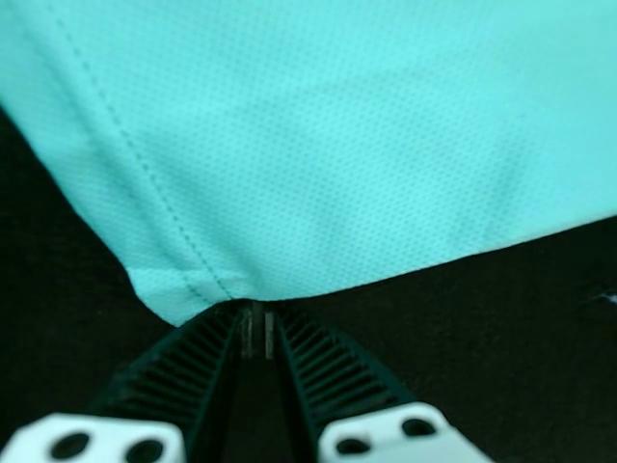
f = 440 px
What distance is pixel (88, 384) from the camera at? No need to be exact. Answer in a sentence.
=> In camera coordinates, pixel (88, 384) has a depth of 5 inches.
What's the distance from my viewpoint to pixel (590, 158)? No need to be exact. Answer in a sentence.
=> Pixel (590, 158) is at a depth of 5 inches.
What is the depth value of the teal shirt at (337, 145)? No need to be exact. Answer in a sentence.
=> Along the camera's viewing axis, the teal shirt at (337, 145) is 4 inches out.
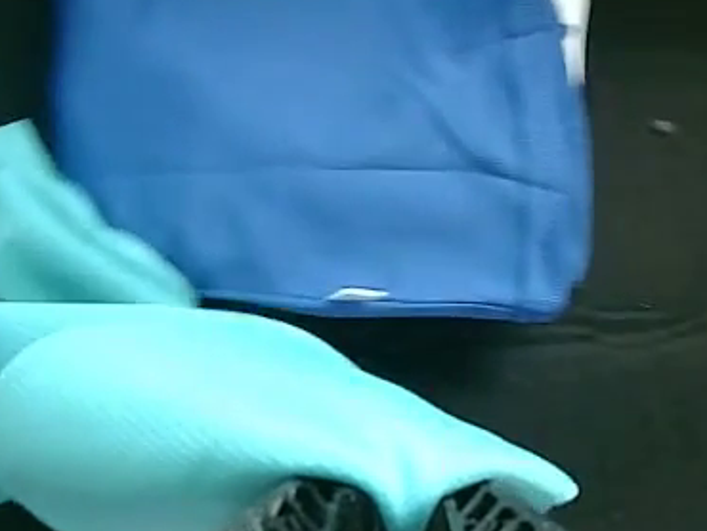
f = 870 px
What distance is pixel (310, 142) from the camera at? No need to be exact. Answer in a sentence.
=> In camera coordinates, pixel (310, 142) has a depth of 12 inches.
What's the distance from my viewpoint to the teal shirt at (195, 424)? No need to be exact. Answer in a sentence.
=> The teal shirt at (195, 424) is at a depth of 5 inches.
What is the depth value of pixel (392, 312)? No need to be exact. Answer in a sentence.
=> Along the camera's viewing axis, pixel (392, 312) is 12 inches out.
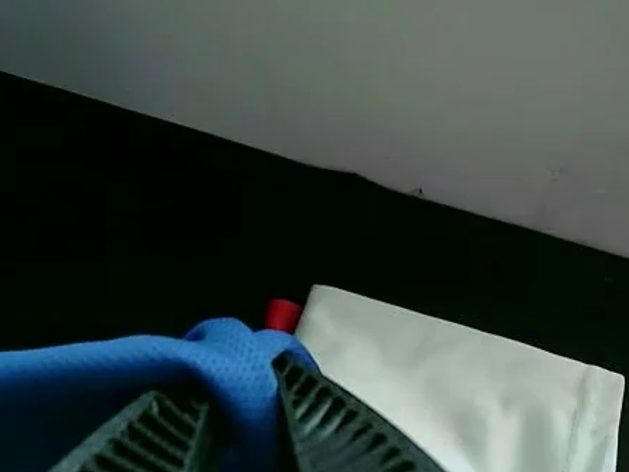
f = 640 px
What distance is the red shirt at (284, 313) from the camera at? No need to be exact. Answer in a sentence.
=> In camera coordinates, the red shirt at (284, 313) has a depth of 15 inches.
What's the distance from my viewpoint to pixel (626, 275)? No need to be exact. Answer in a sentence.
=> Pixel (626, 275) is at a depth of 19 inches.
What is the depth value of the folded white shirt at (458, 447)? No need to be exact. Answer in a sentence.
=> Along the camera's viewing axis, the folded white shirt at (458, 447) is 14 inches out.
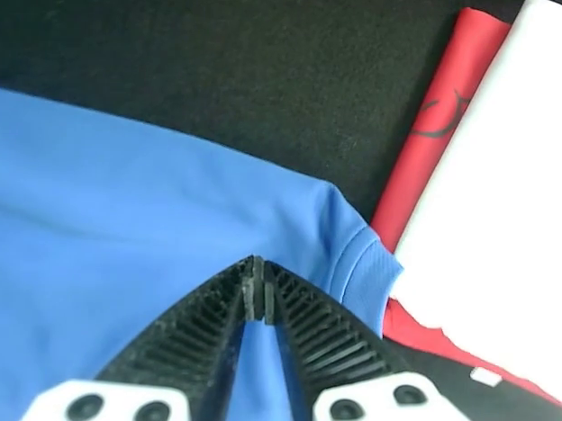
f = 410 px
What distance is the folded red shirt at (437, 128) from the camera at? No need to be exact. Answer in a sentence.
=> In camera coordinates, the folded red shirt at (437, 128) has a depth of 8 inches.
What's the distance from my viewpoint to pixel (510, 345)? No need to be exact. Answer in a sentence.
=> Pixel (510, 345) is at a depth of 7 inches.
What is the depth value of pixel (14, 268)? No need to be exact. Answer in a sentence.
=> Along the camera's viewing axis, pixel (14, 268) is 7 inches out.
